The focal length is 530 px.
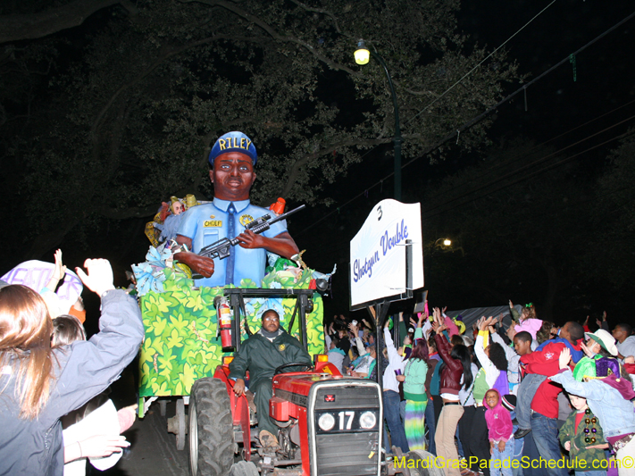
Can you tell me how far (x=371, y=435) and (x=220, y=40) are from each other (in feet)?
43.7

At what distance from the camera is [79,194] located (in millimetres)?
13466

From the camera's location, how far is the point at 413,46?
43.4 ft

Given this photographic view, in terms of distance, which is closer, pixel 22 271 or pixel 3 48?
pixel 22 271

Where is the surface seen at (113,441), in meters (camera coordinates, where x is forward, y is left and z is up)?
(2.64, 1.02, -1.02)

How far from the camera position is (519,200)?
26876mm

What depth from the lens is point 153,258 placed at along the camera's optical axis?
7.19m

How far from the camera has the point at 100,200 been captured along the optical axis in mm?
14152

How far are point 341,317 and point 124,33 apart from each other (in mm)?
9606

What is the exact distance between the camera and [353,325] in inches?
326

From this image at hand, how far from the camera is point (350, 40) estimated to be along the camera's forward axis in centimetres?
1239

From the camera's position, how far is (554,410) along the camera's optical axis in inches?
217

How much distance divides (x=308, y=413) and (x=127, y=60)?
41.2 ft

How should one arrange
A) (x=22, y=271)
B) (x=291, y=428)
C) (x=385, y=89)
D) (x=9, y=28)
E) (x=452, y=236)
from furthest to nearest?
(x=452, y=236) → (x=385, y=89) → (x=9, y=28) → (x=291, y=428) → (x=22, y=271)

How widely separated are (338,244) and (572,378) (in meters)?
31.9

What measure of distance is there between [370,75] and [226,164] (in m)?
5.78

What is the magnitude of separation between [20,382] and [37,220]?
13679 millimetres

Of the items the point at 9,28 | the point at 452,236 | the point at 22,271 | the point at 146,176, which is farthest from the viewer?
the point at 452,236

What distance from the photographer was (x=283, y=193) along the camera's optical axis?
14.4 meters

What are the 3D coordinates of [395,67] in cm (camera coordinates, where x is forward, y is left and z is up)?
(1268, -187, 411)

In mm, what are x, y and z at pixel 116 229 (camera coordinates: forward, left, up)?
(20469, 7778, 345)

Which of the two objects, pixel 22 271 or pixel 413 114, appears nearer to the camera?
pixel 22 271

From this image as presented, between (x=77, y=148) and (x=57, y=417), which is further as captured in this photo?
(x=77, y=148)
